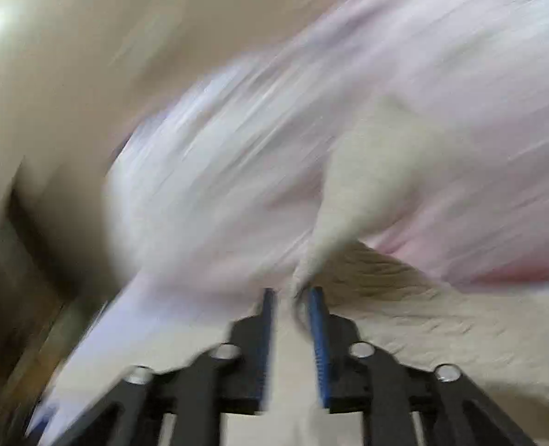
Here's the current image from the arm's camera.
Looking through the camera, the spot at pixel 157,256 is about 46.1 cm away.
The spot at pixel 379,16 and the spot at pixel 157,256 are 48.8 cm apart.
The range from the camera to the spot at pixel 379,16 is 25.4 cm.
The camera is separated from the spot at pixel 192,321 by 41.4 cm.
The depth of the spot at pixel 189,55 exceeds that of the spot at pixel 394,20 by 19.3 cm.
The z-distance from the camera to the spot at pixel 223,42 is 40.7 cm.
